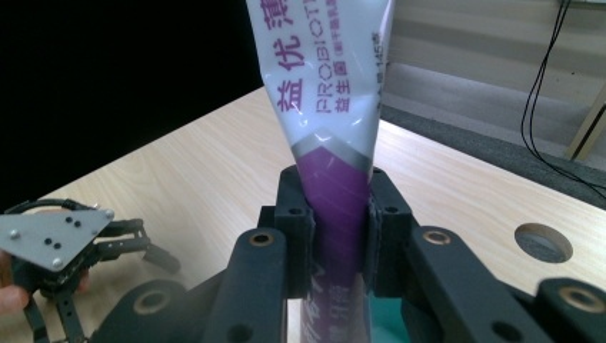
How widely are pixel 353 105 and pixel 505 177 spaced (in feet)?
1.34

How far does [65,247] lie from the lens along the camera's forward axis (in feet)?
0.80

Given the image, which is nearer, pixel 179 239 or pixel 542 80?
pixel 179 239

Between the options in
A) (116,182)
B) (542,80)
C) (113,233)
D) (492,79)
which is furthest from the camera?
(492,79)

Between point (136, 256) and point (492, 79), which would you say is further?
point (492, 79)

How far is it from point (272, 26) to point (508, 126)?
1683mm

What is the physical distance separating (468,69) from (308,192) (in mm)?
1570

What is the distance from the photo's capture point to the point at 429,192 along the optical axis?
0.40m

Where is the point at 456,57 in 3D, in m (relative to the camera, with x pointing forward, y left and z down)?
(1.396, -0.696, -0.512)

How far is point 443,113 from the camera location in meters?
1.64

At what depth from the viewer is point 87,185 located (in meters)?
0.50

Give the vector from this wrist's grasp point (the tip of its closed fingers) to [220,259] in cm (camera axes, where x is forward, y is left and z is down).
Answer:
(24.8, 10.4, 9.6)

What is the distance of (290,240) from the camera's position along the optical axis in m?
0.08

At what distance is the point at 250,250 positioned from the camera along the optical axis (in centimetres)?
6.6

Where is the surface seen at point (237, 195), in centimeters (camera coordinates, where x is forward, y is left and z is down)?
(43.7, 9.1, 3.4)

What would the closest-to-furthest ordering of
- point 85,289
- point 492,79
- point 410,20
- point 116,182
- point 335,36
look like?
1. point 335,36
2. point 85,289
3. point 116,182
4. point 492,79
5. point 410,20

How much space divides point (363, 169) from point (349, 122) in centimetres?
1.3

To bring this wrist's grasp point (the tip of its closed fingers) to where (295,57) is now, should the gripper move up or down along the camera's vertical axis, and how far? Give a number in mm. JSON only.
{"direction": "up", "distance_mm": 32}

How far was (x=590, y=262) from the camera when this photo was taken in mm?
300

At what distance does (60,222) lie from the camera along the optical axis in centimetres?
24.6

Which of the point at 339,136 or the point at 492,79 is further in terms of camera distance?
the point at 492,79

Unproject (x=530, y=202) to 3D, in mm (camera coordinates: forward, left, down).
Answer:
(362, -268, 37)

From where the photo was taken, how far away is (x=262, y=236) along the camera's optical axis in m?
0.07

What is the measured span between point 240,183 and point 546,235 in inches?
14.99

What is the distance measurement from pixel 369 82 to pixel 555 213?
0.39 metres

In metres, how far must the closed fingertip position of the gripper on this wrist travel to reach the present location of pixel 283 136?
0.42

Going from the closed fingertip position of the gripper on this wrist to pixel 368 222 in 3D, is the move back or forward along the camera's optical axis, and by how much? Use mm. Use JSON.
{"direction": "back", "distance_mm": 29}
